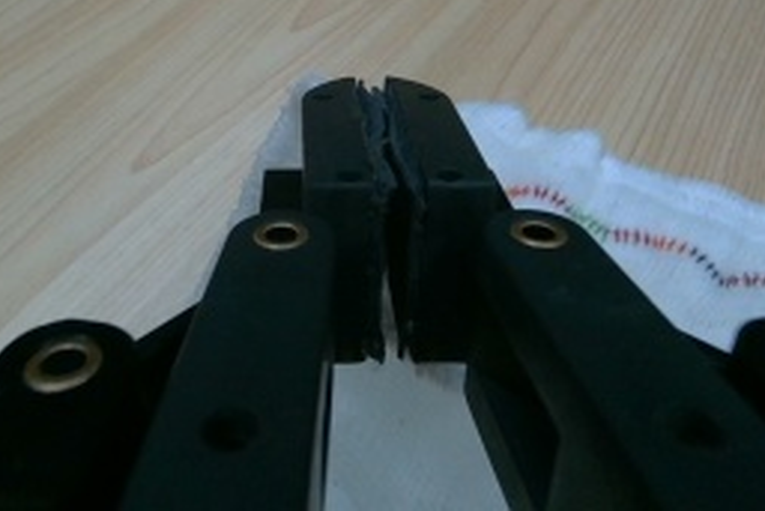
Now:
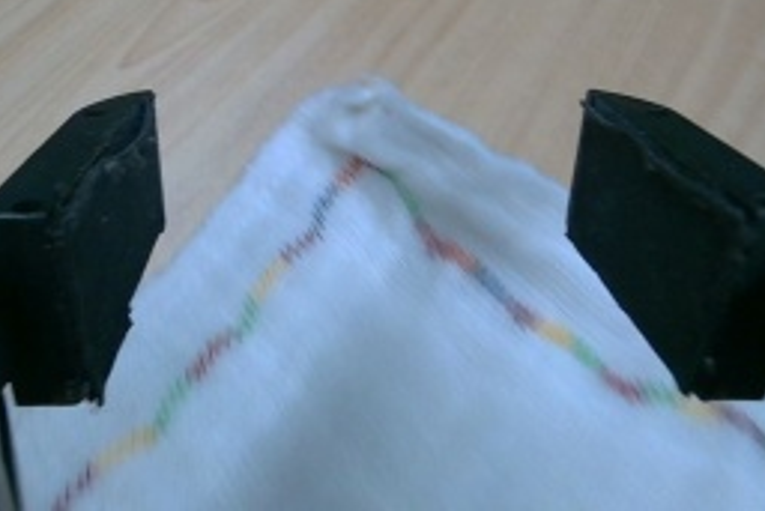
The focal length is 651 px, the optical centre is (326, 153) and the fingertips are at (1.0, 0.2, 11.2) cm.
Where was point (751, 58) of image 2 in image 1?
out of view
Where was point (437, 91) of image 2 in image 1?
[592, 57]
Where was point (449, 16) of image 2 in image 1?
out of view
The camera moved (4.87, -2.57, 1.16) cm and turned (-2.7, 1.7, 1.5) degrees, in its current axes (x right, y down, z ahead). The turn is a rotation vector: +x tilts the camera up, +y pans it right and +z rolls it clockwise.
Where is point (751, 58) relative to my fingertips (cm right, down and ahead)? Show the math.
In image 1: out of view, so can't triangulate
Depth by eye ≈ 22.7 cm
Right of the camera ≈ 15.0 cm
Down from the camera ≈ -3.3 cm
From the fingertips = (right, down, depth) - fingertips = (15.0, -3.3, 22.7) - (1.0, 0.2, 11.2) = (14.0, -3.5, 11.5) cm
Between the fingers? no
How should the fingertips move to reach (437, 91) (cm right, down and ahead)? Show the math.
In image 1: (592, 57)
Lens distortion: small
Without the rotation = (592, 57) rotated by (2.7, -1.7, -1.5) degrees = (569, 20)
Parallax in x = 569 - 437 = 132 px
Pixels from centre = 569 - 326 = 243 px
Depth = (focal length · move right - pixels from centre · move ahead) / parallax = (651 · 4.87 - 243 · 1.16) / 132 = (3170.37 - 281.88) / 132 = 2888.49 / 132 = 21.9 cm
Right of the camera = (x - centre x) · depth / focal length = (437 - 326) · 21.9 / 651 = 3.7 cm
Down from the camera = (y - centre y) · depth / focal length = (91 - 153) · 21.9 / 651 = -2.1 cm
From the fingertips = (right, down, depth) - fingertips = (3.7, -2.1, 21.9) - (1.0, 0.2, 11.2) = (2.7, -2.3, 10.7) cm
Between the fingers? no
